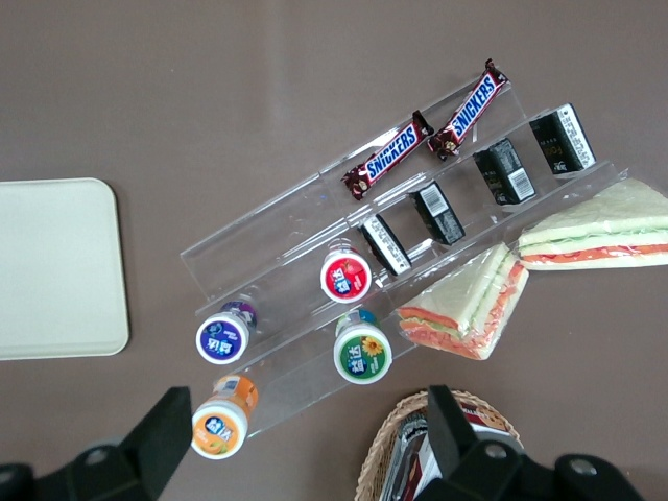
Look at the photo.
the orange bottle at (221, 421) depth estimate	15.0 in.
the green gum at (362, 351) range from camera	14.9 in.
farther object (the spot at pixel (401, 324) | the spot at pixel (486, 46))	The spot at pixel (486, 46).
range offset the spot at pixel (524, 179) behind the spot at pixel (162, 463)	13.3 in.
Euclidean distance the spot at pixel (309, 423) to the orange bottle at (221, 421)	10.6 in.
the spot at pixel (309, 423) range from camera	24.5 in.
the spot at pixel (496, 26) depth	22.1 in.
the spot at pixel (618, 323) distance to camera	23.8 in.
